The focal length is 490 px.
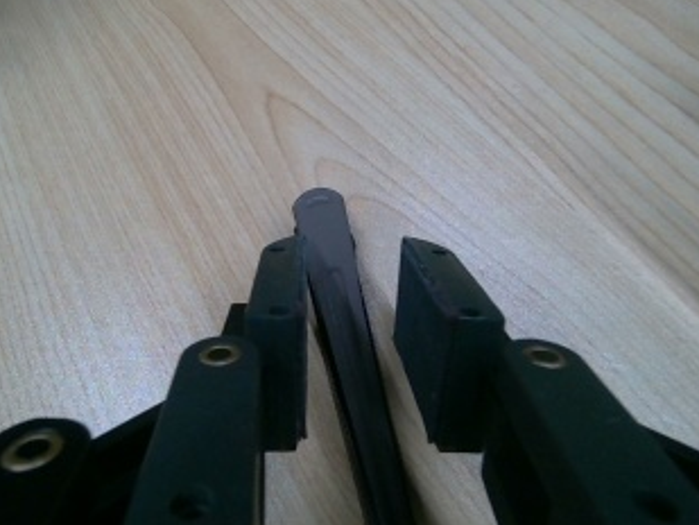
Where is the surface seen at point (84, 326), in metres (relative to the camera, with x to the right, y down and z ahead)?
(-0.064, 0.015, 0.113)

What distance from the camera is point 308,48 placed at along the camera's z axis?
15.8cm

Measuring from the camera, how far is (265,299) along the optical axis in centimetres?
7.5

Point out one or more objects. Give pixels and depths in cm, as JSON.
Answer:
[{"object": "slim dark stick", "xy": [322, 218], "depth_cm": 11.1}]

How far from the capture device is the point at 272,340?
2.80 inches

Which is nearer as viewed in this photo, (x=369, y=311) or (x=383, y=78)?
(x=369, y=311)

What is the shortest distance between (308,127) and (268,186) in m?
0.023

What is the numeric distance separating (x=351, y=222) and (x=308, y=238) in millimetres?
24

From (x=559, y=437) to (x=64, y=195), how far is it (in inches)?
5.28

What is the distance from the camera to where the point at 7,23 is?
0.171 metres

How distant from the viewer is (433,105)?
5.68 inches

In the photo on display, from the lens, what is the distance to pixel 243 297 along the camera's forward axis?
11.6 centimetres

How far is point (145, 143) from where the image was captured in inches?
5.53

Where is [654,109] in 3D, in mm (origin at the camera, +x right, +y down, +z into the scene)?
(84, -42, 141)

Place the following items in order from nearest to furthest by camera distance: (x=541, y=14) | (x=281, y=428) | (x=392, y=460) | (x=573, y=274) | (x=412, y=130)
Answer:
(x=281, y=428) → (x=392, y=460) → (x=573, y=274) → (x=412, y=130) → (x=541, y=14)

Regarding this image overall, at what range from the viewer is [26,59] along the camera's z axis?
16.1 cm

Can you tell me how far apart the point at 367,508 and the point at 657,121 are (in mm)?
125

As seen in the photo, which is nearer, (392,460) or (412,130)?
(392,460)
